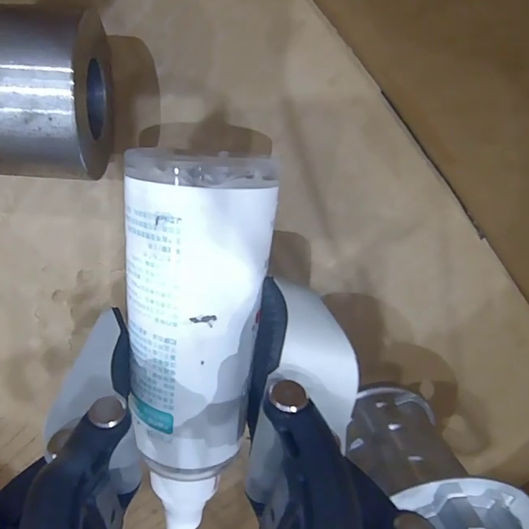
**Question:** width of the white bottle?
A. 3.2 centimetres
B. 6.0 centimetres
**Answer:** A

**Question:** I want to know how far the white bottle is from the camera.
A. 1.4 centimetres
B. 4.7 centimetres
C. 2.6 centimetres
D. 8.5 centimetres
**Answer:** D

